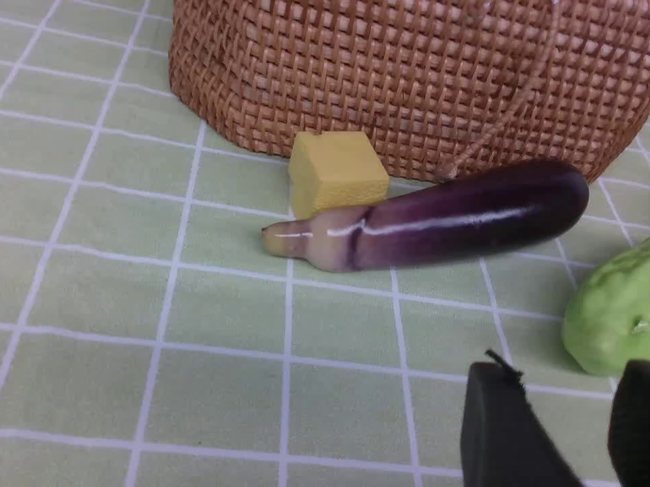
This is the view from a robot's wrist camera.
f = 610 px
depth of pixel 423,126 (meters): 0.290
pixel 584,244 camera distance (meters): 0.337
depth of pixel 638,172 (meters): 0.411
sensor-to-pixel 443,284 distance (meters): 0.283
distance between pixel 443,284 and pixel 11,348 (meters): 0.178
